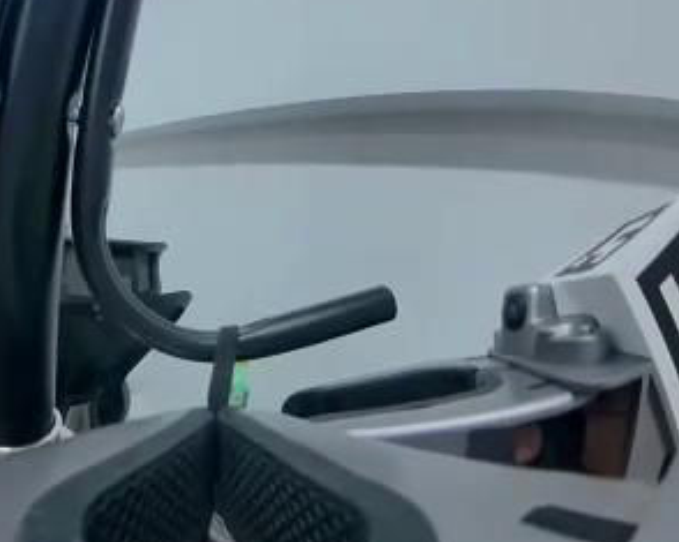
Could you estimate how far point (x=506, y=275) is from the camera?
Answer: 0.936 m
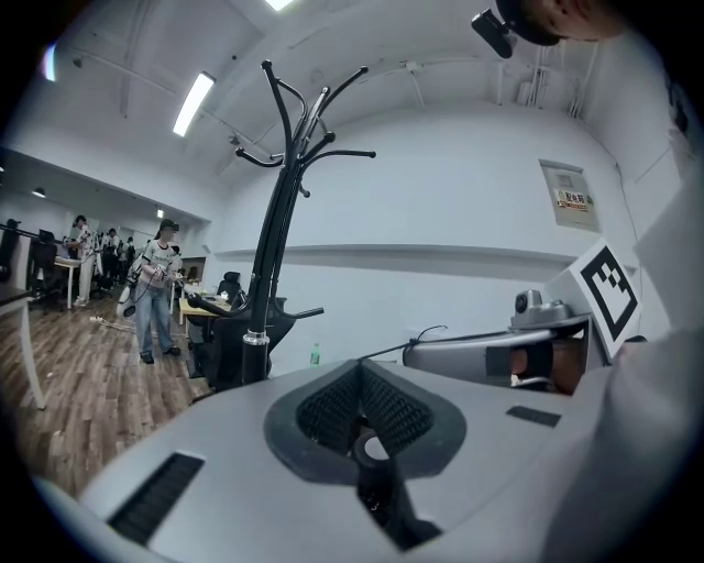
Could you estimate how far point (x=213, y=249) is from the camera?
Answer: 2.690 m
